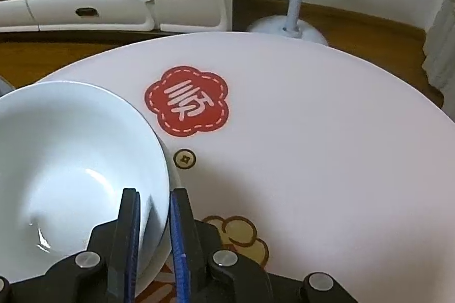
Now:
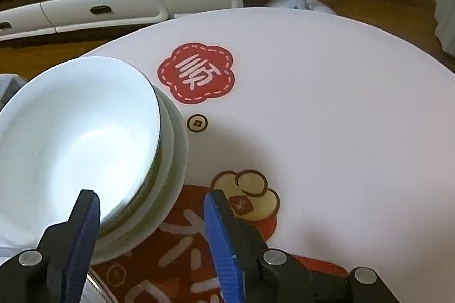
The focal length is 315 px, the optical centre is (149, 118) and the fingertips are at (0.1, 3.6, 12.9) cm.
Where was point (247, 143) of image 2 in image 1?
[236, 184]
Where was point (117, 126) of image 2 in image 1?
[101, 164]
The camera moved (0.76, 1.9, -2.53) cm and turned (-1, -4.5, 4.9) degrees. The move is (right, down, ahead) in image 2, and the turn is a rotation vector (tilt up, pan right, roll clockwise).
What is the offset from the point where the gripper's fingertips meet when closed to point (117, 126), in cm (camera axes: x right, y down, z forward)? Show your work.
Match in image 1: (101, 164)
Lens distortion: small
Without the rotation = (101, 164) rotated by (1, 4.5, -4.9) degrees = (130, 161)
Parallax in y = 161 - 126 = 35 px
Pixels from centre = 161 - 118 = 43 px
Depth = (focal length · move down - pixels from centre · move ahead) / parallax = (315 · 1.9 - 43 · (-2.53)) / 35 = (598.5 - (-108.79)) / 35 = 707.29 / 35 = 20.2 cm
Right of the camera = (x - centre x) · depth / focal length = (117 - 149) · 20.2 / 315 = -2.1 cm
Down from the camera = (y - centre y) · depth / focal length = (126 - 118) · 20.2 / 315 = 0.5 cm
From the fingertips = (right, down, depth) - fingertips = (-2.1, 0.5, 20.2) - (0.1, 3.6, 12.9) = (-2.2, -3.1, 7.3) cm
Between the fingers? no
